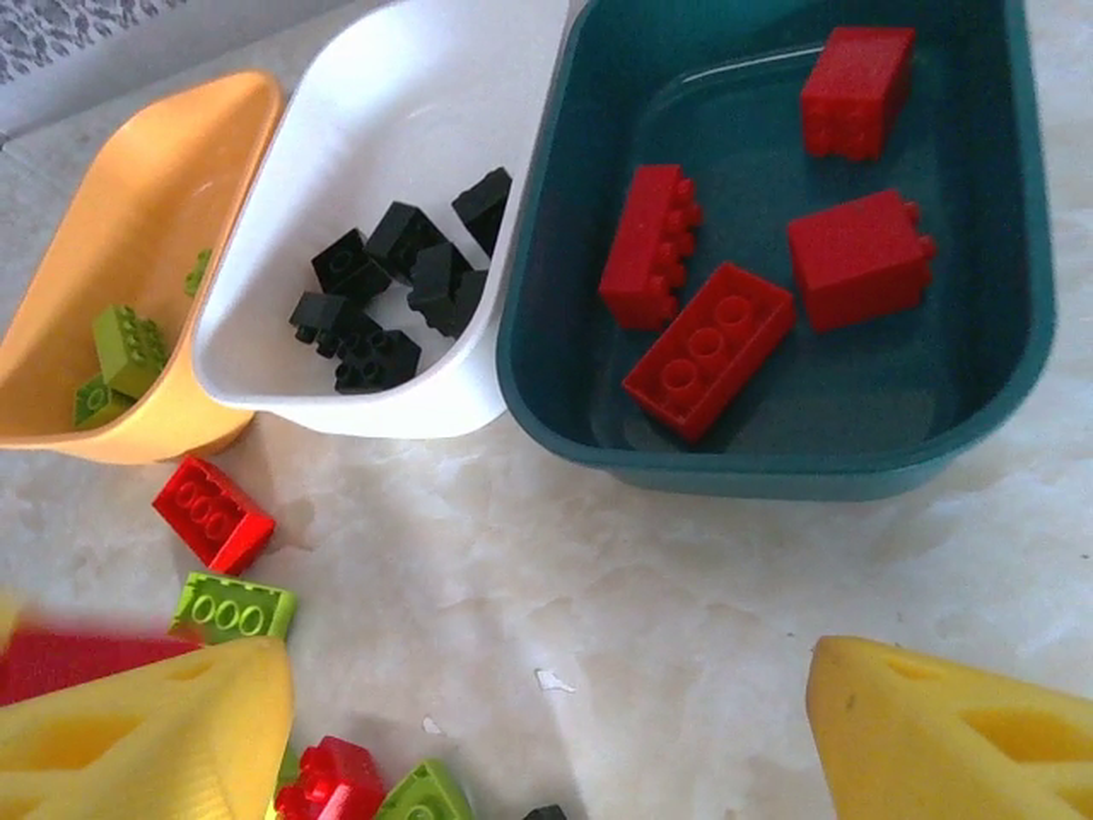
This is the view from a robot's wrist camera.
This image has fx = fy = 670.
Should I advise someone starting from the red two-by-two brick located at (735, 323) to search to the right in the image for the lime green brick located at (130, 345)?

no

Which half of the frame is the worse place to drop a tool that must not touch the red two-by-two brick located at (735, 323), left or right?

right

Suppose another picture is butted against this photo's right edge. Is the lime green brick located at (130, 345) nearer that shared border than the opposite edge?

no

